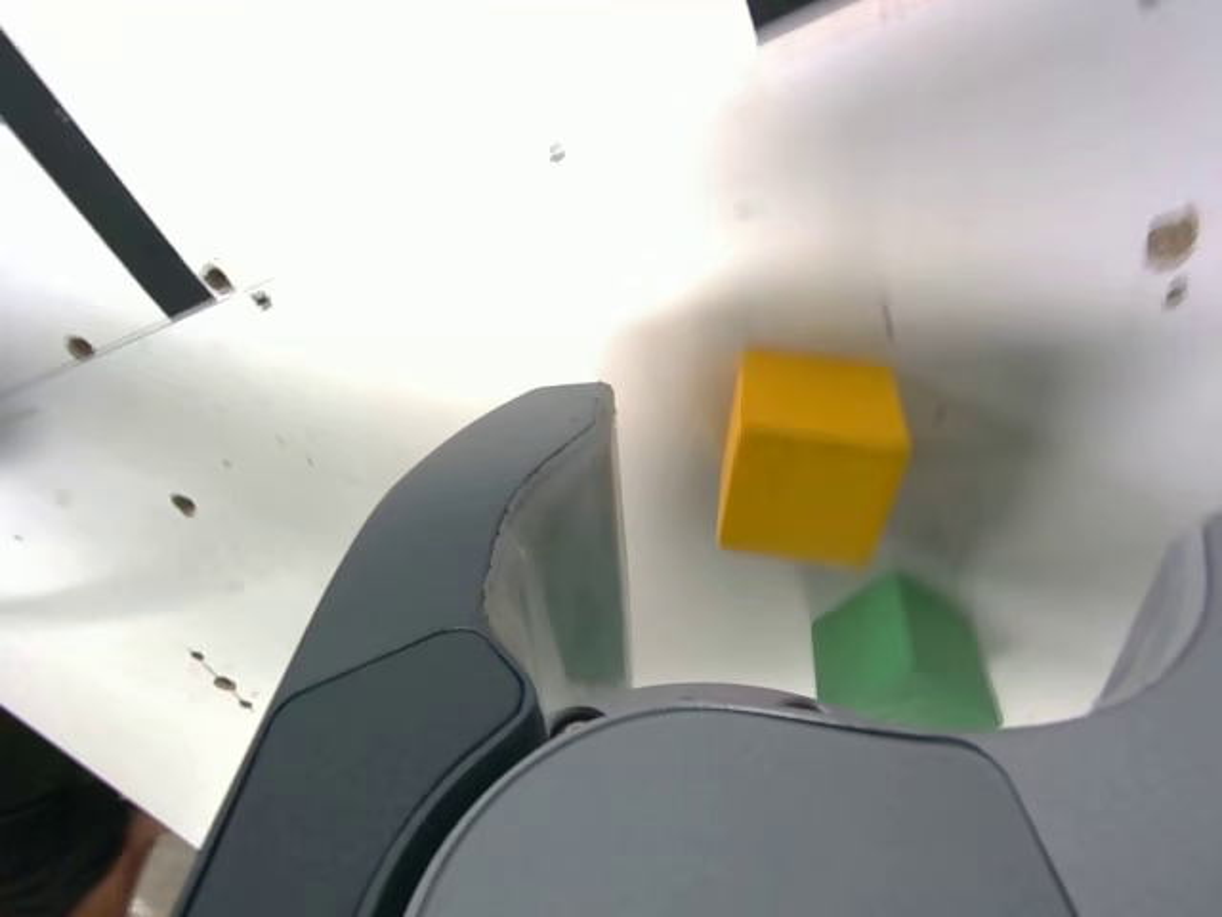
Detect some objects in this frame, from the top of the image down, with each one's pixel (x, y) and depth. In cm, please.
1. yellow cube: [818, 449]; 17.7 cm
2. green block: [894, 652]; 22.6 cm

